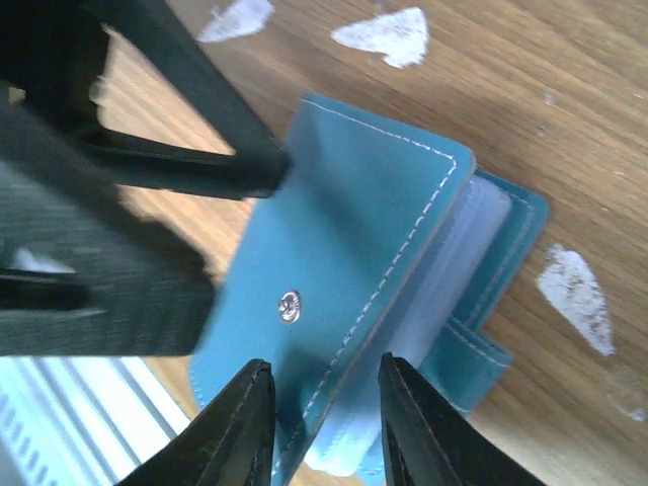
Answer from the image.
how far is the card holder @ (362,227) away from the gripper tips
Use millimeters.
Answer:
Close to 38 millimeters.
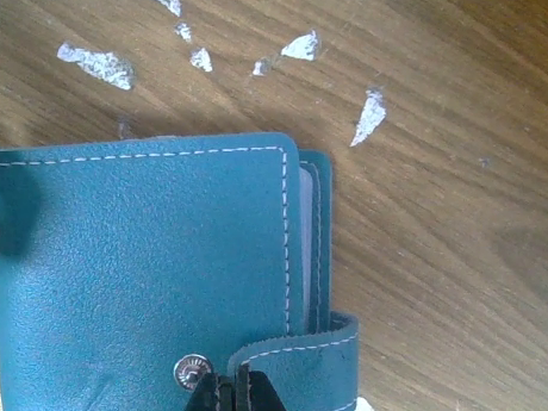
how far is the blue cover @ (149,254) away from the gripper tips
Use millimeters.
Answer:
Close to 35 millimeters.
